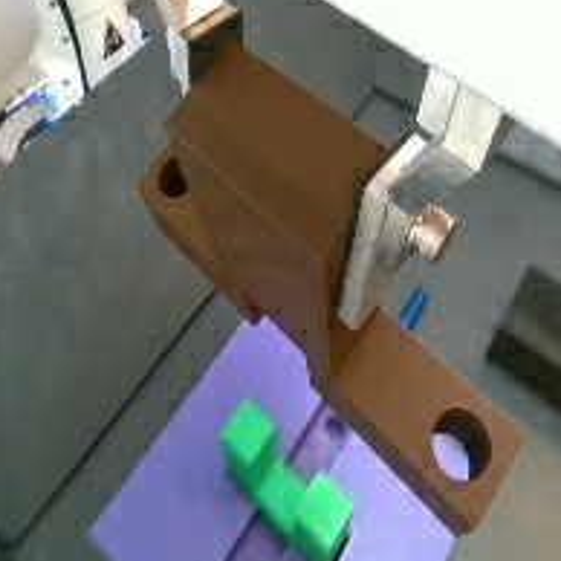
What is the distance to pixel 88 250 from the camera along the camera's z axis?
0.443m

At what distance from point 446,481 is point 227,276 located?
4.43 inches

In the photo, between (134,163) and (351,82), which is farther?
(351,82)

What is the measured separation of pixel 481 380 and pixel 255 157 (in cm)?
41.2

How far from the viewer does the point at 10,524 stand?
15.51 inches

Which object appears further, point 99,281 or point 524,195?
point 524,195

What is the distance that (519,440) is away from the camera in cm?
17.3

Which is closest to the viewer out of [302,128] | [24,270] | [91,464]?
[302,128]

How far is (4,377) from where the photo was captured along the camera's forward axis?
0.395m

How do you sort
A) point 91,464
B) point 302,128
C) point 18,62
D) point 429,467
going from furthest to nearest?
point 18,62
point 91,464
point 429,467
point 302,128

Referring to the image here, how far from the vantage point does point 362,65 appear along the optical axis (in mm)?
684

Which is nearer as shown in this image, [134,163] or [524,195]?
[134,163]

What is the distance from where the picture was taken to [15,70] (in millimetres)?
753

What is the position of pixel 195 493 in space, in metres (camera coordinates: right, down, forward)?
(-0.071, 0.133, 0.368)

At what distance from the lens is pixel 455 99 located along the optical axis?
9.6cm

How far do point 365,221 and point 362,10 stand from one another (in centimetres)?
4.8

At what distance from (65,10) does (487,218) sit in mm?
543

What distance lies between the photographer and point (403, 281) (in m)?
0.536

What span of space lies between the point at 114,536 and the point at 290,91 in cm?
31.9

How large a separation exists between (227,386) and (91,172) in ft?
0.696

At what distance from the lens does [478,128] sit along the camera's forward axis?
9.6cm

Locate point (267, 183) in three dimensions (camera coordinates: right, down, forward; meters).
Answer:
(-0.004, -0.021, 0.132)

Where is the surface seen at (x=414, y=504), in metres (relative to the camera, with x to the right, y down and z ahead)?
(0.107, 0.135, 0.362)
